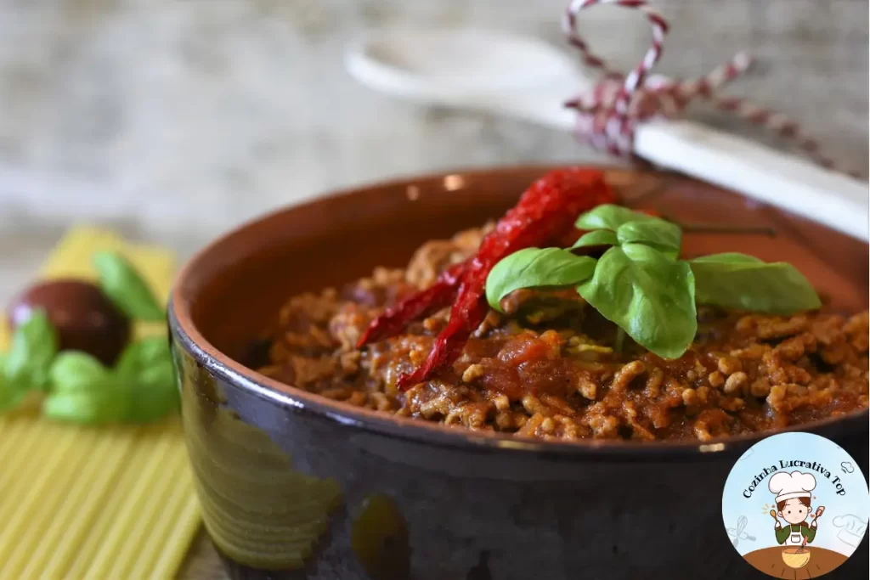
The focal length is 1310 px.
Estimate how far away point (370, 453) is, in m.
0.195
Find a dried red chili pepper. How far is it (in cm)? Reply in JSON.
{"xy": [500, 243], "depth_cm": 24.2}
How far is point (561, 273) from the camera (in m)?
0.220
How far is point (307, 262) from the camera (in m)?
0.287
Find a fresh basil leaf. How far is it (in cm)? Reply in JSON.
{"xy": [753, 284], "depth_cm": 22.6}
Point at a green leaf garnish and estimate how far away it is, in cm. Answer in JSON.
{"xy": [651, 278], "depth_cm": 21.6}
